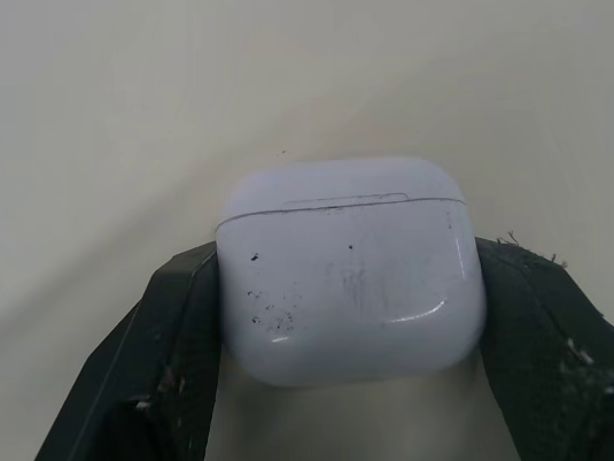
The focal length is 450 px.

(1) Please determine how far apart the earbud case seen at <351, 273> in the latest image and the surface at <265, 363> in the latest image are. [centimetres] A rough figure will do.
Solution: 2 cm
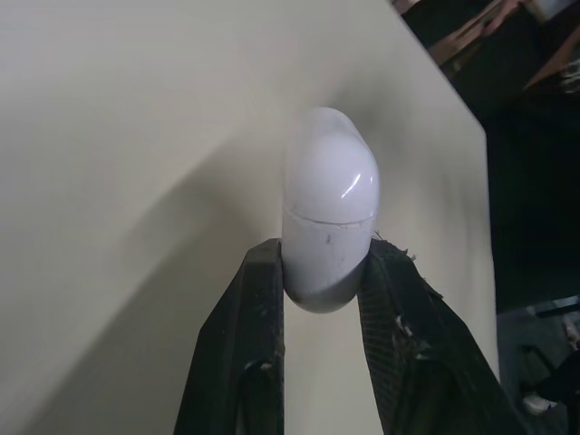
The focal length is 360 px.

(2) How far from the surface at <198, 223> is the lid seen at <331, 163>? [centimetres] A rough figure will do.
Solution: 7 cm
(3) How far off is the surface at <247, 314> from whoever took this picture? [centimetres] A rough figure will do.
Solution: 6 cm
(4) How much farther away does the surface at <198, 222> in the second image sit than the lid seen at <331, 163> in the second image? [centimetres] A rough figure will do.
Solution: 5 cm
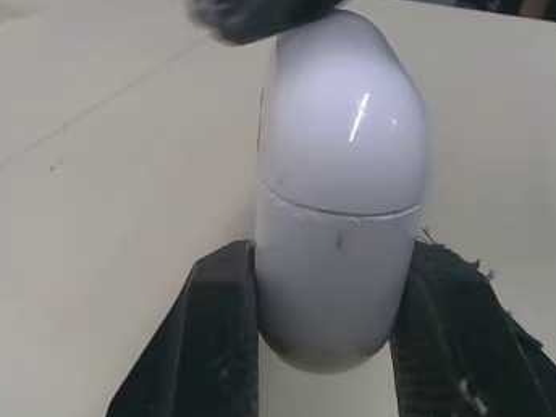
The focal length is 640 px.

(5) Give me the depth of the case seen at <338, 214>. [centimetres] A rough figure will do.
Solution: 7 cm
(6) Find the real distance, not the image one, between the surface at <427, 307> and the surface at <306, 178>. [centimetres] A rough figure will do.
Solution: 2 cm
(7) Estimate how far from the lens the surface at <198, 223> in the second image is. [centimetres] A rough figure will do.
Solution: 12 cm
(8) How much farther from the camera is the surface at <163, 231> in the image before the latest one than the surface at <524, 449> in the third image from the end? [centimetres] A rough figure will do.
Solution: 4 cm
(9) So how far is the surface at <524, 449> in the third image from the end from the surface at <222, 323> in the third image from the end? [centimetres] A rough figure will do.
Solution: 6 cm
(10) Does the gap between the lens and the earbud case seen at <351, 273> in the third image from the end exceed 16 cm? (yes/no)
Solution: No
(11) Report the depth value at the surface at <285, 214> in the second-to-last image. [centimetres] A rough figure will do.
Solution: 8 cm
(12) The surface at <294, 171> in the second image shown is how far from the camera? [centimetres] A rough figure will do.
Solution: 7 cm
